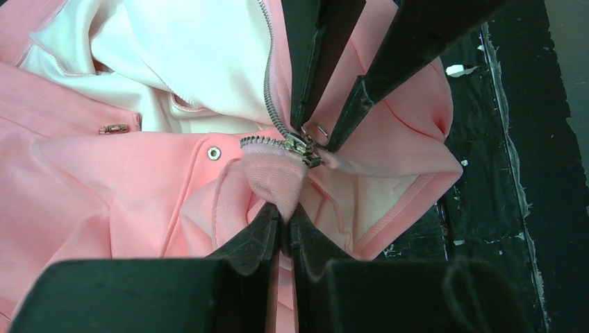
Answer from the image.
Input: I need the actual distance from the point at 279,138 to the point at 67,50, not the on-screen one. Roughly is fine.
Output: 0.33 meters
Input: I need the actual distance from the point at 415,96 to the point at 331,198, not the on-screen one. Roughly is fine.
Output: 0.13 meters
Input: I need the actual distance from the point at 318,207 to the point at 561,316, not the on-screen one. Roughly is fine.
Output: 0.24 meters
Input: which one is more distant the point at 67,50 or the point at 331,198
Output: The point at 67,50
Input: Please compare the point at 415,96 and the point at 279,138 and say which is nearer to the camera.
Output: The point at 279,138
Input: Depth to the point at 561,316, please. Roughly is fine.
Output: 0.27 meters
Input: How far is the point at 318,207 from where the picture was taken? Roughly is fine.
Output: 0.28 meters
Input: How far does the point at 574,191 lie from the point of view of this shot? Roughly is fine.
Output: 0.27 meters
